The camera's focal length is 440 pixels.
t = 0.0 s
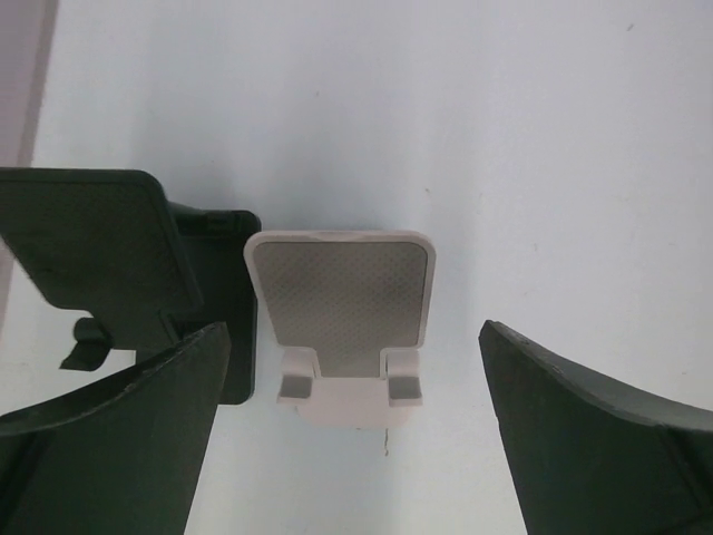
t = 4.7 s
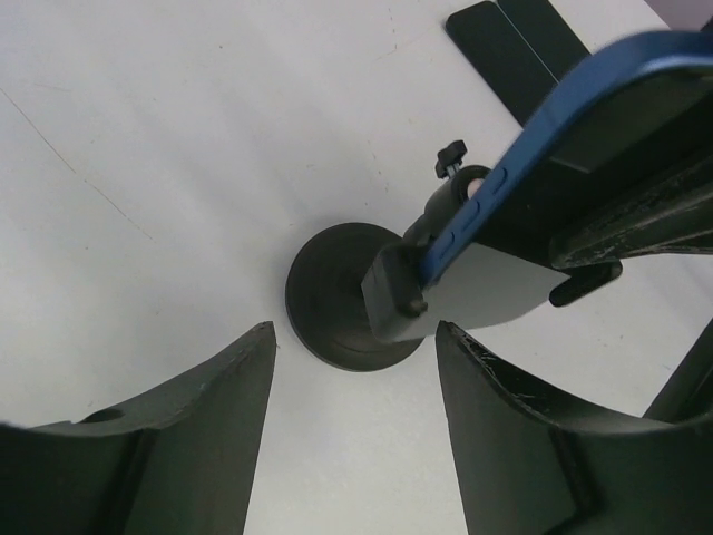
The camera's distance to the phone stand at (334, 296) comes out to 31 centimetres.
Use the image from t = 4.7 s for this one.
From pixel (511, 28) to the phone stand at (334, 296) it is 36 centimetres.
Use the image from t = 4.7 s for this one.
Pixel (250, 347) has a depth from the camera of 12 centimetres.
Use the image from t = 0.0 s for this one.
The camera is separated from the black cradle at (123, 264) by 17 centimetres.
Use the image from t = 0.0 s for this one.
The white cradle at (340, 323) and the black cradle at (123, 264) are 9 centimetres apart.
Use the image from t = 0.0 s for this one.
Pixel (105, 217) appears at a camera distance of 16 centimetres.
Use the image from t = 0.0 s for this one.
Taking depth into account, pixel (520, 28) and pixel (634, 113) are 9 centimetres apart.
